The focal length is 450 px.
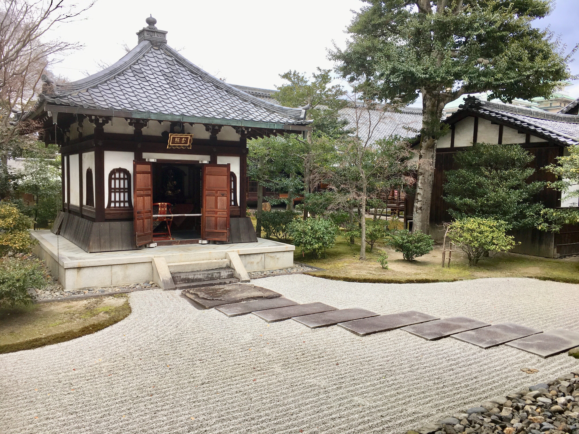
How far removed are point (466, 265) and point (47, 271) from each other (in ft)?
36.9

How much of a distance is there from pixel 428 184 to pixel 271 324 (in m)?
9.75

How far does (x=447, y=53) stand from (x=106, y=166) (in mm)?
9802

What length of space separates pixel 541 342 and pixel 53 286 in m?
9.33

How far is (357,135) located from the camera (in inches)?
505

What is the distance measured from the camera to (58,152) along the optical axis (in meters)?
20.2

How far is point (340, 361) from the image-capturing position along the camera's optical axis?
5703 millimetres

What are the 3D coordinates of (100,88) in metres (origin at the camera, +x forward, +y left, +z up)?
(10.69, 4.53, 3.09)

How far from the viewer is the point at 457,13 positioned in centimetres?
1289

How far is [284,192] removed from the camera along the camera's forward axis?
1750 cm

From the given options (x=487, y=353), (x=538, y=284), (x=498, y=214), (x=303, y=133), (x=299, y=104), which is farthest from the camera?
(x=299, y=104)

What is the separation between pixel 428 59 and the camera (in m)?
12.9

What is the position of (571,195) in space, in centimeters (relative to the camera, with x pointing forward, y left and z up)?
(1168, -740, 57)

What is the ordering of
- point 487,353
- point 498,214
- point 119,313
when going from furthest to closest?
1. point 498,214
2. point 119,313
3. point 487,353

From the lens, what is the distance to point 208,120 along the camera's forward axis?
35.4ft

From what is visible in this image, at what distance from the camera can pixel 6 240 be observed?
31.3 ft

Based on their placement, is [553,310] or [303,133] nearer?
[553,310]

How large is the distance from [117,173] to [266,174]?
18.6 feet

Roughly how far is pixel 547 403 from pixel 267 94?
28557mm

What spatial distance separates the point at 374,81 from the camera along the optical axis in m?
14.0

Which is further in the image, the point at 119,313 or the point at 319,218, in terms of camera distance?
the point at 319,218

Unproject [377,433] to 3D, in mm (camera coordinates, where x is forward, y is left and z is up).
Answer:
(4051, -802, -1969)

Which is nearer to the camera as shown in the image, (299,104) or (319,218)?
(319,218)
